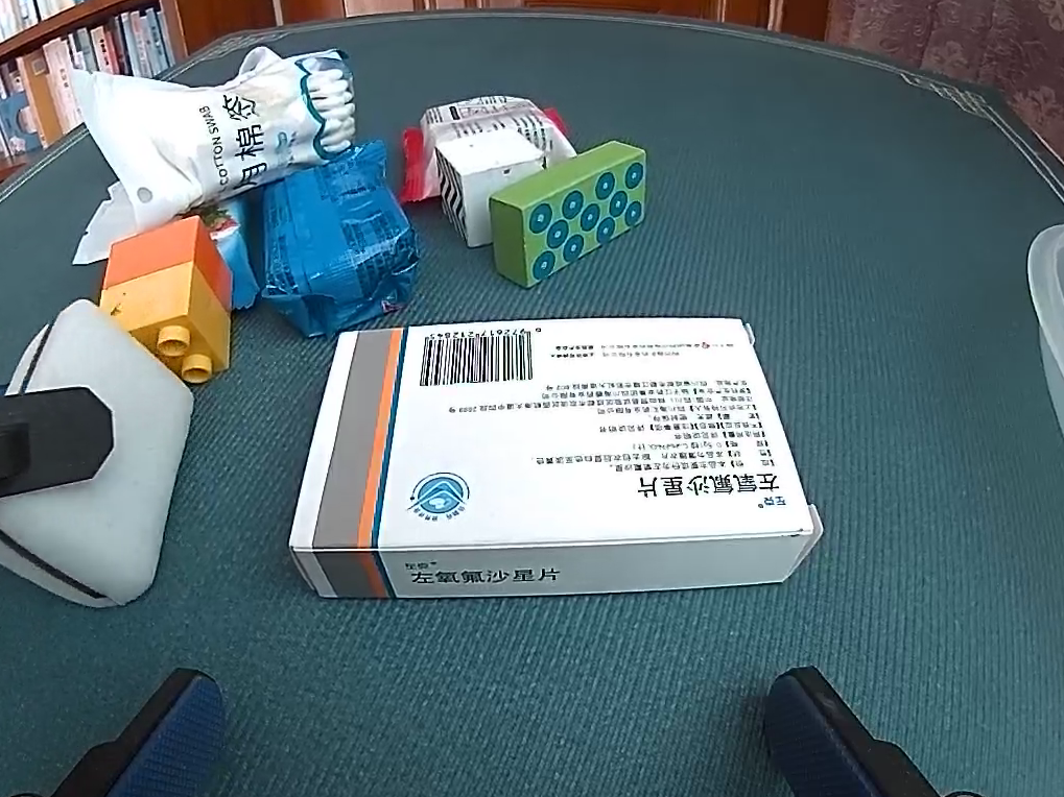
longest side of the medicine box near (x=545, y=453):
3.9 inches
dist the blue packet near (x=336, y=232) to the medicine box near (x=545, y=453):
4.1 inches
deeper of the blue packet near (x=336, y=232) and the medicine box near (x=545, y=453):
The blue packet
